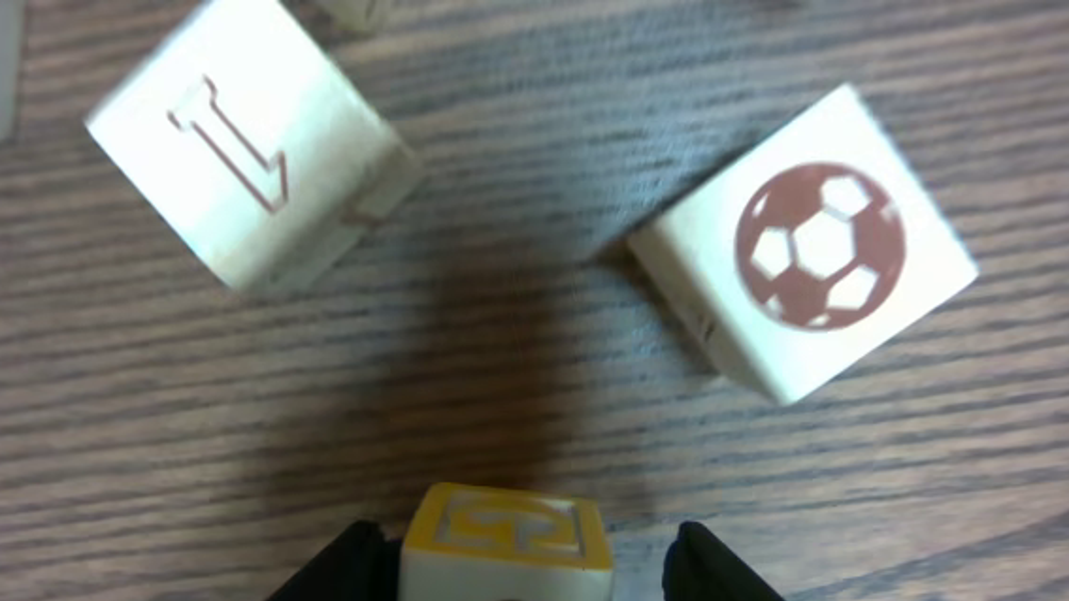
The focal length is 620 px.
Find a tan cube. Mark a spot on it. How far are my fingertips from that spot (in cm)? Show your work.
Where the fingertips would meet: pixel (506, 557), depth ~ 9.5 cm
Tan cube: pixel (805, 255), depth ~ 7.7 cm
Ahead = object depth - fingertip depth = 7.7 - 9.5 = -1.8 cm
Right of the fingertips ~ 3.8 cm
Down from the fingertips ~ -4.5 cm
Distance = sqrt(ahead**2 + right**2 + down**2) = sqrt((-1.8)**2 + 3.8**2 + (-4.5)**2) = 6.2 cm
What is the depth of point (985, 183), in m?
0.104
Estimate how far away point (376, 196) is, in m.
0.094
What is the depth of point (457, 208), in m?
0.109
